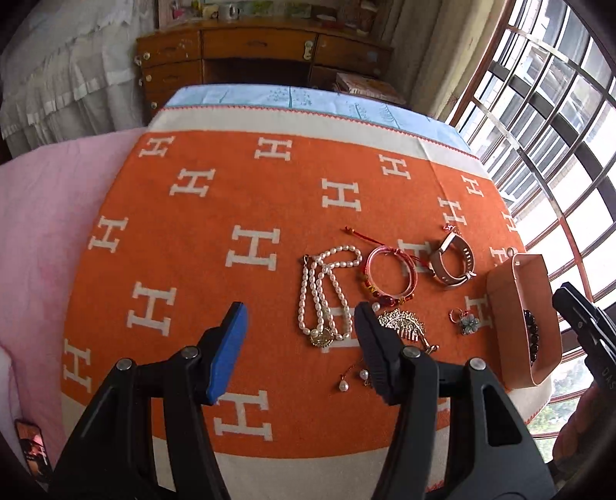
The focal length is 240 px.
| the gold comb at [404, 323] depth (from camera) | 7.8 inches |
| measured distance the gold comb at [404, 323] to the pink smartwatch at [454, 262] | 4.5 inches |
| the pink smartwatch at [454, 262]/pixel [113, 138] closer to camera | The pink smartwatch at [454, 262] |
| which farther pixel [203, 354] vs pixel [112, 246] | Pixel [112, 246] |
| range pixel [203, 354] to pixel [327, 254] | 6.4 inches |
| camera depth of pixel [272, 427] | 5.6 inches |
| depth to pixel [272, 352] | 6.9 inches |
